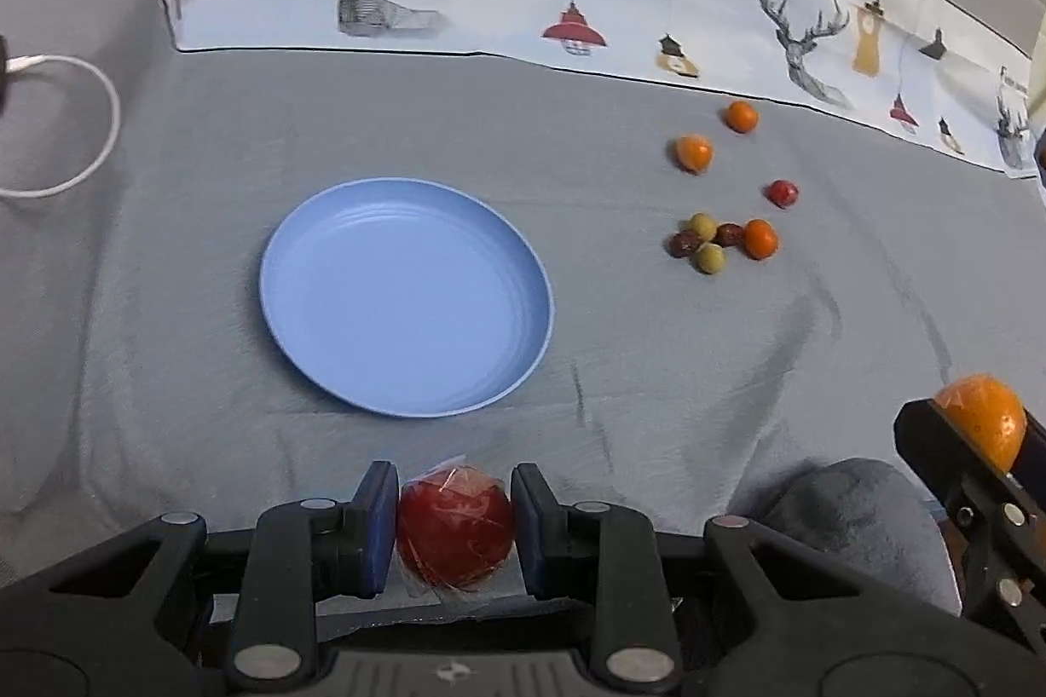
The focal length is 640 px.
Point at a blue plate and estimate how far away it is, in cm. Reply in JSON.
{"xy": [402, 296], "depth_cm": 44.0}
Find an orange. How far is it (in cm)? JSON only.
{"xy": [985, 407], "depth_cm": 12.9}
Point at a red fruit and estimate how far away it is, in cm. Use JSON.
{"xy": [455, 519], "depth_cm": 13.8}
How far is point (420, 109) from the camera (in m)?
0.565
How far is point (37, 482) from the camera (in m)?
0.257
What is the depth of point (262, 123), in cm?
51.7
